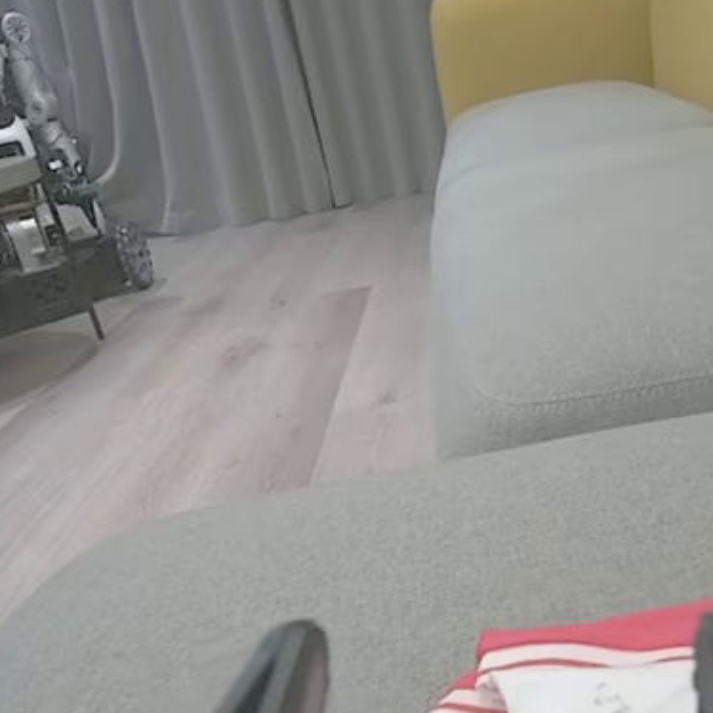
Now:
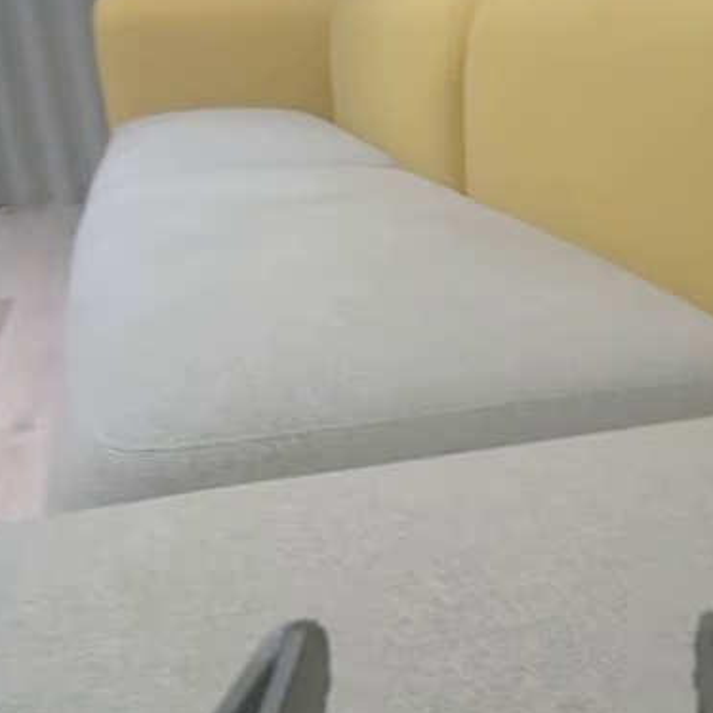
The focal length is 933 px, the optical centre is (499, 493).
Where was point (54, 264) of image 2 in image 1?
[406, 251]
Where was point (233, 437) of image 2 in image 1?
[605, 387]
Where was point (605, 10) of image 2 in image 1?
out of view
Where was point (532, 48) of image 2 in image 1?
out of view
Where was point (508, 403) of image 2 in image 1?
out of view
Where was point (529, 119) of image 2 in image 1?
out of view
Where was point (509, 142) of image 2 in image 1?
out of view
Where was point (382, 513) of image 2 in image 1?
out of view
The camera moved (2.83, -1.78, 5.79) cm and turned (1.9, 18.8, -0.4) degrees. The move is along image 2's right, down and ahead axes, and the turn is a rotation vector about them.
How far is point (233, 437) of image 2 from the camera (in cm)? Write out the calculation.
Same point in image 1: (605, 387)
Lens distortion: small
Without the rotation = (605, 387) rotated by (-1.9, -18.8, 0.4) degrees = (296, 417)
Disparity in x = 296 − 233 = 63 px
Pixels from centre = 296 − 499 = -203 px
Depth = (focal length × move right − pixels from centre × move ahead) / disparity = (933 × 2.83 − (-203) × 5.79) / 63 = (2640.39 − (-1175.37)) / 63 = 3815.76 / 63 = 60.6 cm
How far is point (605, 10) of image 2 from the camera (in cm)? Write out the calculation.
Same point in image 1: out of view, so can't triangulate
Depth by eye ≈ 103.3 cm
